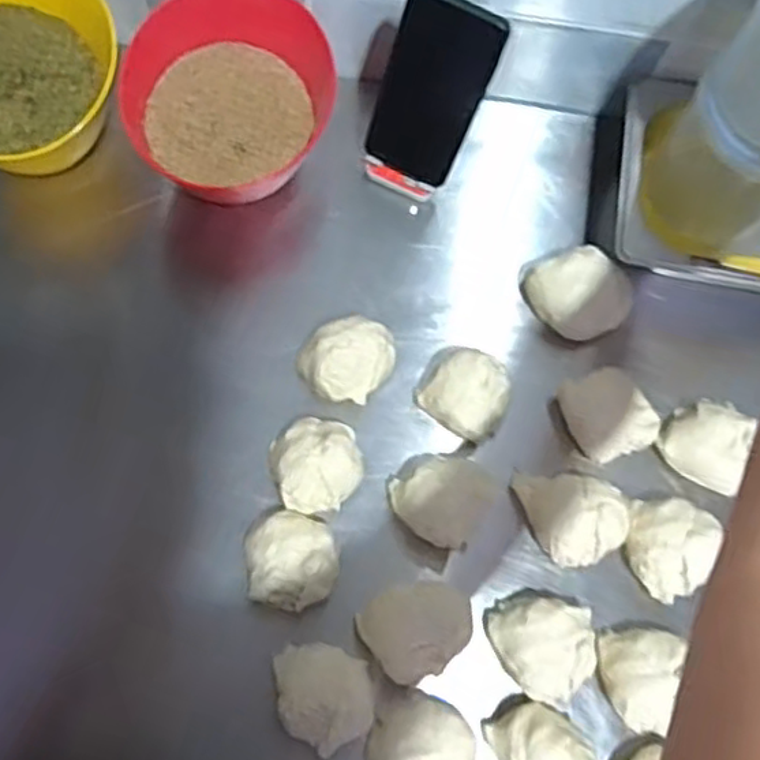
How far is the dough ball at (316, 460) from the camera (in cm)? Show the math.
Endpoints: (315, 417), (315, 517)
True size ≈ 7.7 cm
Apparent size = 517 − 417 = 100 px
Focal length ≈ 790 px
Distance = focal length × true size ÷ apparent size = 790 × 7.7 ÷ 100 = 60.8 cm
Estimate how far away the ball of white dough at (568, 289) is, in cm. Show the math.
Endpoints: (519, 292), (632, 292)
True size ≈ 9.1 cm
Apparent size = 632 − 519 = 113 px
Distance = focal length × true size ÷ apparent size = 790 × 9.1 ÷ 113 = 63.6 cm
